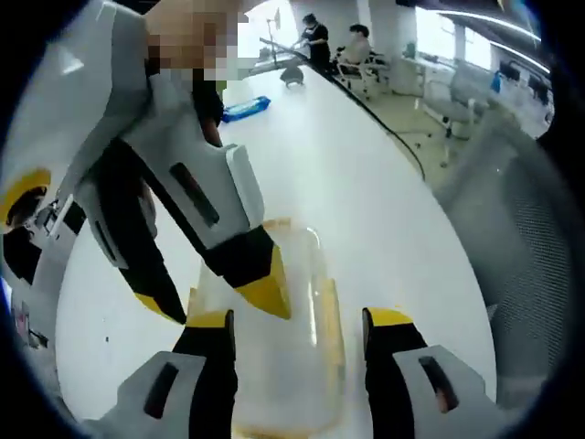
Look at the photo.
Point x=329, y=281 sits 20 cm from the camera.
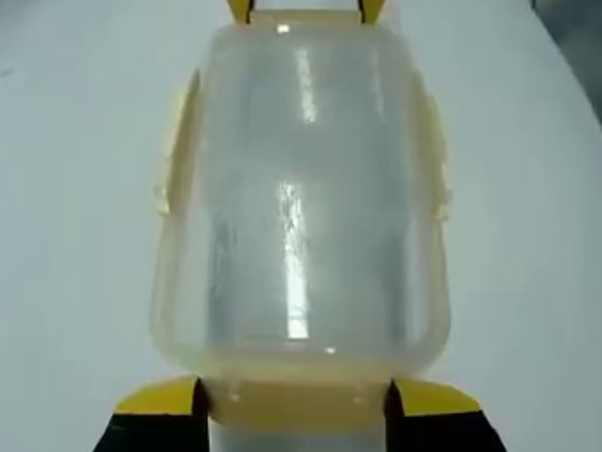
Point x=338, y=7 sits 30 cm from the camera.
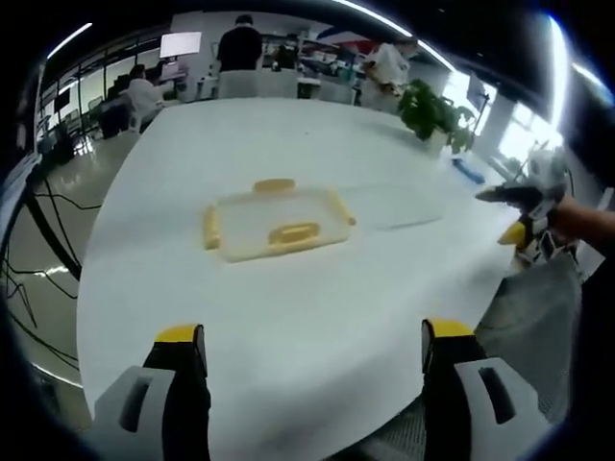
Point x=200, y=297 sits 18 cm from the camera.
